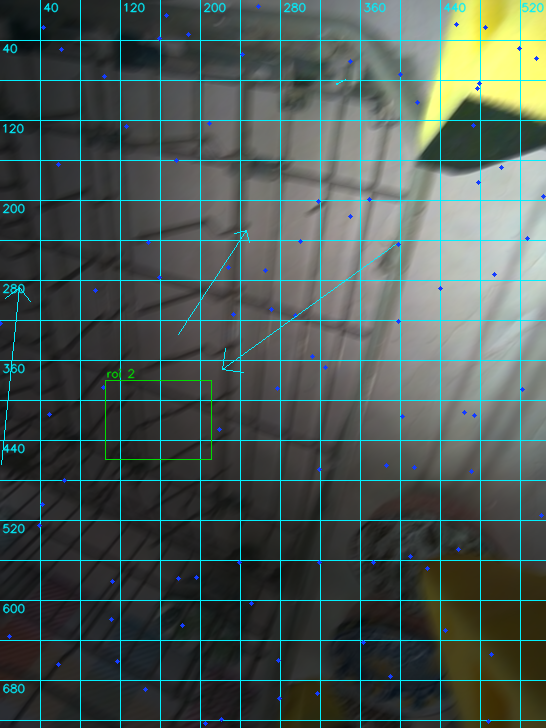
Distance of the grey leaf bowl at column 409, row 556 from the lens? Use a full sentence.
The grey leaf bowl at column 409, row 556 has a depth from the camera of 38.3 cm.

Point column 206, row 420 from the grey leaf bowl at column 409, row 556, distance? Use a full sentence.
The grey leaf bowl at column 409, row 556 lies at a distance from point column 206, row 420 of about 22.1 cm.

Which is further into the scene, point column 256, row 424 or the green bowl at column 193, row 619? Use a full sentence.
Of point column 256, row 424 and the green bowl at column 193, row 619, the more remote from the camera is the green bowl at column 193, row 619.

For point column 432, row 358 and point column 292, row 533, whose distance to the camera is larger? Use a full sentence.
When point column 432, row 358 and point column 292, row 533 are compared by camera distance, the farther is point column 292, row 533.

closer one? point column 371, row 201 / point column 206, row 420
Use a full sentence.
Looking at point column 371, row 201 and point column 206, row 420, the camera sits closer to point column 371, row 201.

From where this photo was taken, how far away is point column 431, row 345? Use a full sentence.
The distance from the camera to point column 431, row 345 comes out to 31.1 cm.

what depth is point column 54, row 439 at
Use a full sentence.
The distance from the camera to point column 54, row 439 is 56.5 cm.

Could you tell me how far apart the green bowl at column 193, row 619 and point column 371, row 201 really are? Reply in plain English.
Straight-line distance, the green bowl at column 193, row 619 to point column 371, row 201: 49.2 cm.

